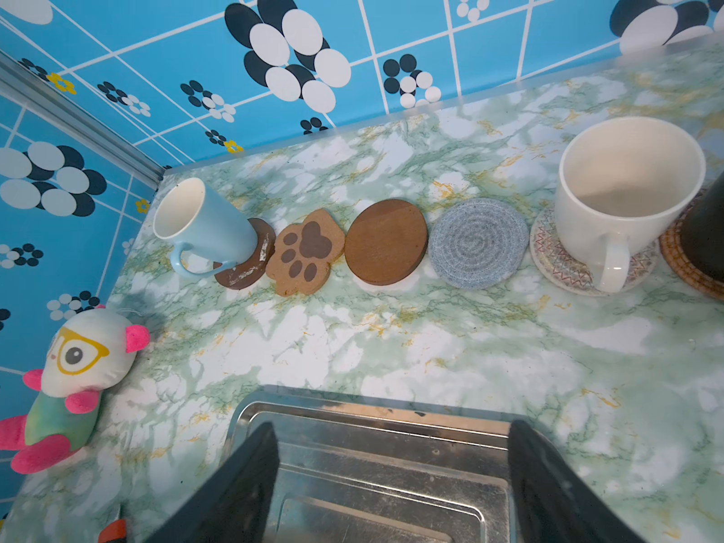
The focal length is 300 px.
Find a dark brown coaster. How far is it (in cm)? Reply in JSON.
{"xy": [386, 236], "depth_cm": 38.2}
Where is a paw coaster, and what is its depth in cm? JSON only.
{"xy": [311, 244], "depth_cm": 42.9}
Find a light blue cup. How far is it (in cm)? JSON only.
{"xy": [205, 227], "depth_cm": 37.8}
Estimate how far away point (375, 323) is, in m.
0.353
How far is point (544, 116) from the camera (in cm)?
38.5
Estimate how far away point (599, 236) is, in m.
0.224
